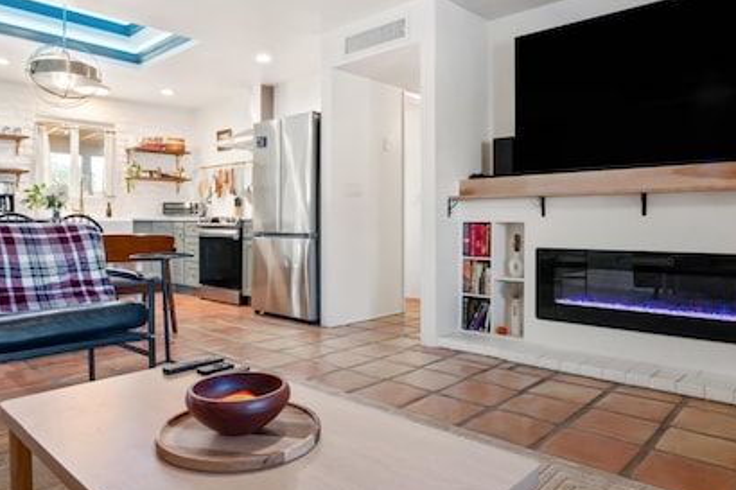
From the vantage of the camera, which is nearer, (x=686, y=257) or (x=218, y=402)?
(x=218, y=402)

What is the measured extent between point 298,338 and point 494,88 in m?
2.48

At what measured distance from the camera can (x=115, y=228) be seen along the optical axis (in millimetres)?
6345

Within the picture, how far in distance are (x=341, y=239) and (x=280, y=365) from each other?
1.50 meters

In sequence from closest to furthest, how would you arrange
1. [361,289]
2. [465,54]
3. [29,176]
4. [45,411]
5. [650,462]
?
1. [45,411]
2. [650,462]
3. [465,54]
4. [361,289]
5. [29,176]

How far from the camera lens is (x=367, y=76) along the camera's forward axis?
180 inches

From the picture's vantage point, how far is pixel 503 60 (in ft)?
13.6

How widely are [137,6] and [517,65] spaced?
111 inches

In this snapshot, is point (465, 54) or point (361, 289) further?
point (361, 289)

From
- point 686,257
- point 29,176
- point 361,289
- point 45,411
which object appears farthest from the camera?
point 29,176

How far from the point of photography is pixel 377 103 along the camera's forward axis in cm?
474

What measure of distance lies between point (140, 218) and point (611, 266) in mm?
5557

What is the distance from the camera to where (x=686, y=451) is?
2184 mm

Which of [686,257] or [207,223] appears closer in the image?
[686,257]

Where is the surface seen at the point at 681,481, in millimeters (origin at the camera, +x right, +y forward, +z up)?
(1060, 1933, -798)

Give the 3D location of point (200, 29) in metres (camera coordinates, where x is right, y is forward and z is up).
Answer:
(-1.41, 4.23, 1.81)

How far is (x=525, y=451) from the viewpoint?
6.99ft

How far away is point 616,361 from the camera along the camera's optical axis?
3.24 meters

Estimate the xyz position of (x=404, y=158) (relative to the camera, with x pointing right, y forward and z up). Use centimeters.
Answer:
(37, 537, 89)

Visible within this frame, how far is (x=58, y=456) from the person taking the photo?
1.04 meters

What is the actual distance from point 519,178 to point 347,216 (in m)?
1.56

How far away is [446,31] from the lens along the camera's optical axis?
12.3 feet

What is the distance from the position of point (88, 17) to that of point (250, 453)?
5.18 m
